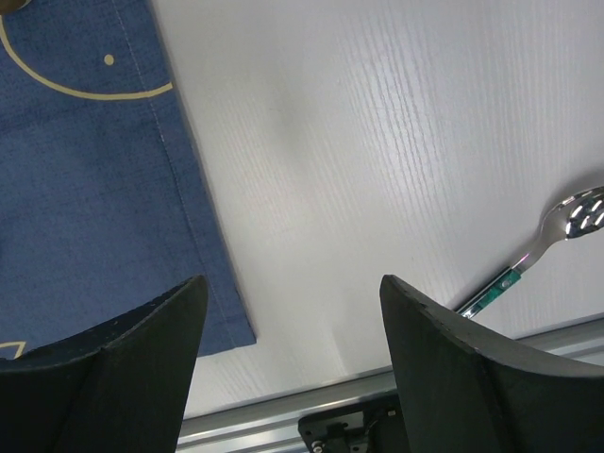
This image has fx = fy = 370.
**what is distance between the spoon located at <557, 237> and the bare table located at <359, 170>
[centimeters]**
16.5cm

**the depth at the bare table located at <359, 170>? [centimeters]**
27.3cm

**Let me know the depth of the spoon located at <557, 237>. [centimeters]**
28.6cm

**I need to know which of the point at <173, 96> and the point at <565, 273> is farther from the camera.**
The point at <565, 273>

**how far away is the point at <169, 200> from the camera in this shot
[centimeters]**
28.2cm

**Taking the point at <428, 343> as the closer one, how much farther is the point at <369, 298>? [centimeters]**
22.9cm

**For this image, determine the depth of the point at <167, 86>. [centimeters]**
24.6cm

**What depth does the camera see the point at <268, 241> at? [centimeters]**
30.0cm

